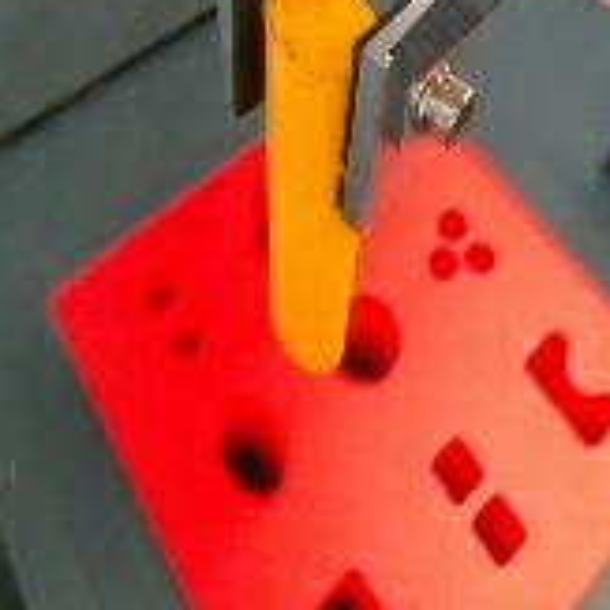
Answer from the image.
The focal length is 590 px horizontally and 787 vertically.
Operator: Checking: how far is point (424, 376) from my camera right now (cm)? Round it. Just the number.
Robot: 29
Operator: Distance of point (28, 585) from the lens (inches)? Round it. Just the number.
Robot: 11
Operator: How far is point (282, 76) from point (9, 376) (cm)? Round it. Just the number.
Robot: 26
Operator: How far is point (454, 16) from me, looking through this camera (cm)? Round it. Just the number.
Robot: 11
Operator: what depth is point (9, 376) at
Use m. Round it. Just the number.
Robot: 0.32
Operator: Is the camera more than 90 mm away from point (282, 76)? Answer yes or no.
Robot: yes
